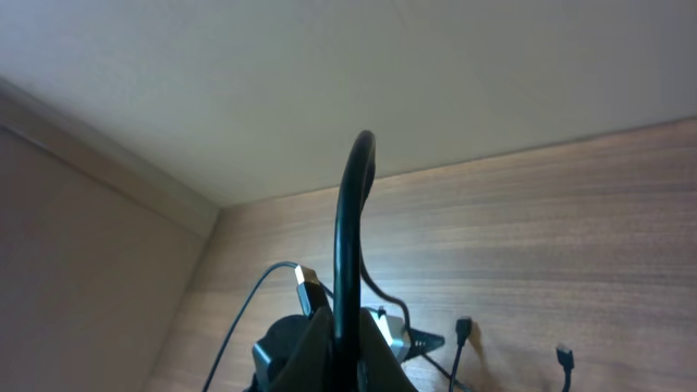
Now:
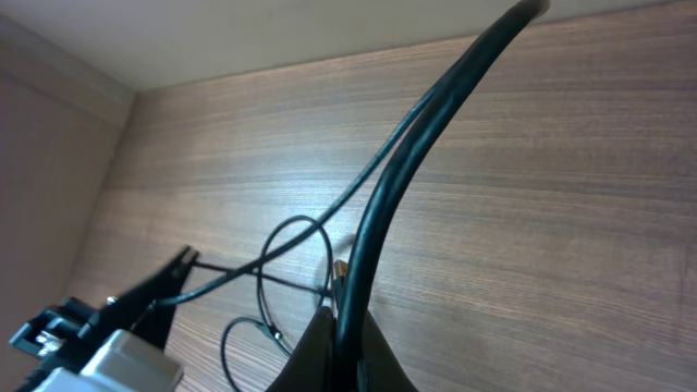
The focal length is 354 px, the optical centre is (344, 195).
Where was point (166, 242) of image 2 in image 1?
[242, 340]
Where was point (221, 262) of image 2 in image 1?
hidden
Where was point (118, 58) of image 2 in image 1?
[214, 181]
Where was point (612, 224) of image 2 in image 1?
[676, 314]
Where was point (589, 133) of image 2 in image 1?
[632, 230]
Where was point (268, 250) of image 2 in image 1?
hidden
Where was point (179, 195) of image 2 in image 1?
[256, 296]
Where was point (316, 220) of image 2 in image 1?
hidden
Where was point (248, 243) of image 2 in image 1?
hidden
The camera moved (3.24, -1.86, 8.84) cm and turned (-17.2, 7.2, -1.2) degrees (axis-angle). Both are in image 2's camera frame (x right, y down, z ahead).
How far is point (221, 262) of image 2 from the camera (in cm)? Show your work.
Match in image 1: hidden, so can't triangulate
Depth ~ 61.9 cm
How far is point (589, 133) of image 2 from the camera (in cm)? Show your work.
Match in image 1: (632, 230)
Lens distortion: small
Corrected for the turn = (632, 230) rotated by (17.2, -7.2, 1.2) degrees = (568, 129)
Parallax in x = 568 - 589 = -21 px
Pixels from centre = 568 - 344 = 224 px
Depth = (focal length * move right - pixels from centre * move ahead) / parallax = (354 * 3.24 - 224 * 8.84) / (-21) = (1146.96 - 1980.16) / (-21) = -833.2 / (-21) = 39.7 cm
